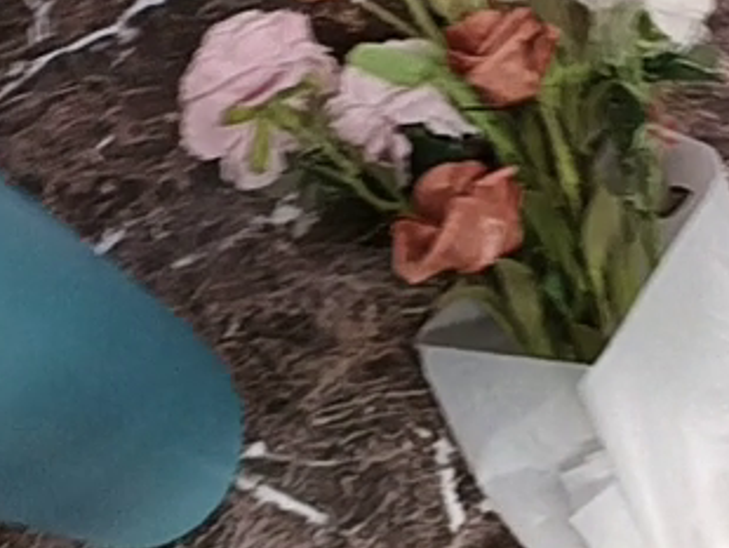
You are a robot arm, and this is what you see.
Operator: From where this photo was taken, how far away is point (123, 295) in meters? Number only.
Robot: 0.225
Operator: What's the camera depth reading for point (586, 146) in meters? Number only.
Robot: 0.303
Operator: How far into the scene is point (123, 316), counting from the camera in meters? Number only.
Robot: 0.220
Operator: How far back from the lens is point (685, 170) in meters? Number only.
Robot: 0.335
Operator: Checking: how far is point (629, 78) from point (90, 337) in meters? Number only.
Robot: 0.229
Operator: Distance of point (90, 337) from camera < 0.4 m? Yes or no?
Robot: Yes
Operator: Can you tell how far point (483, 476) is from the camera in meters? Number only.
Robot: 0.297
